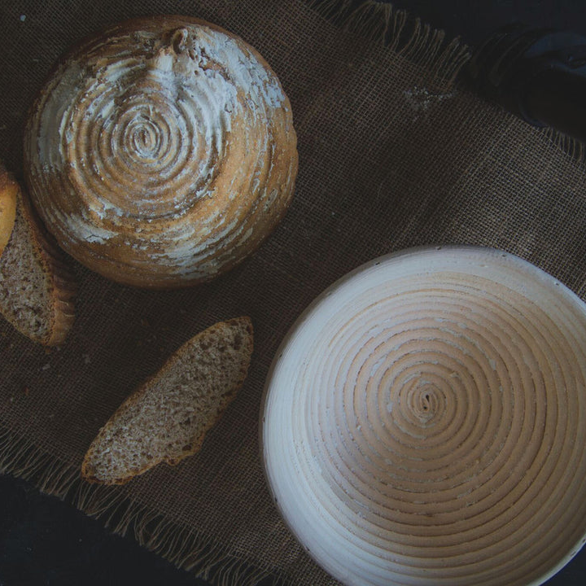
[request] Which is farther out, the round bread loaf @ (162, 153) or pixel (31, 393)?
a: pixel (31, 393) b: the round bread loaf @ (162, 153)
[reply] a: pixel (31, 393)
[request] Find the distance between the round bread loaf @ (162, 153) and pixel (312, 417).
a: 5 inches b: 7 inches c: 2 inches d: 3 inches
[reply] b: 7 inches
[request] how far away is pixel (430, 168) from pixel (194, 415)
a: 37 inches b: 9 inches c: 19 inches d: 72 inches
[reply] b: 9 inches
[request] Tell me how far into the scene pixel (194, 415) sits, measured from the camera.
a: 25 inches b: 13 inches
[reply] a: 25 inches
